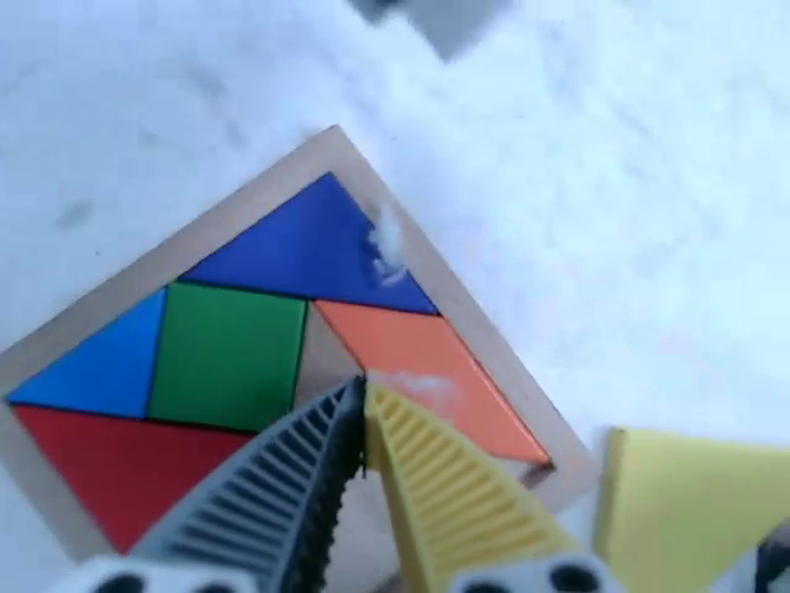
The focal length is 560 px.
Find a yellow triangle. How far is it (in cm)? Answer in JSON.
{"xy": [685, 507], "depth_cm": 16.2}
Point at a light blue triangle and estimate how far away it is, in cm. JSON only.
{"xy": [105, 363], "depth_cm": 14.7}
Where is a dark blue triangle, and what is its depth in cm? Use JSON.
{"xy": [315, 253], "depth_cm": 15.1}
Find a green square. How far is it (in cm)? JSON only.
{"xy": [228, 358], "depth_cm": 14.8}
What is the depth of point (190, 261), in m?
0.15
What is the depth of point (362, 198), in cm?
15.3
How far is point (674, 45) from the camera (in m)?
0.17
